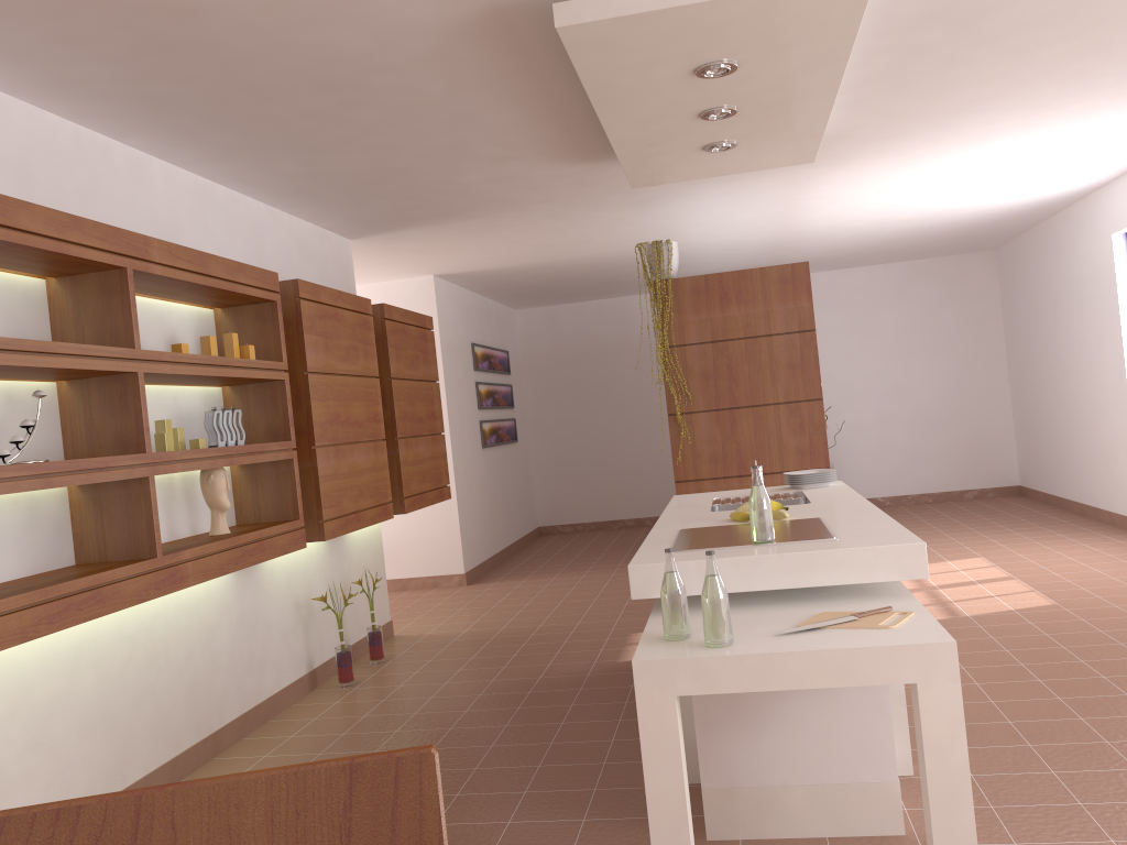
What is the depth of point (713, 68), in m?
3.262
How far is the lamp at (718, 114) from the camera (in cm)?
379.0
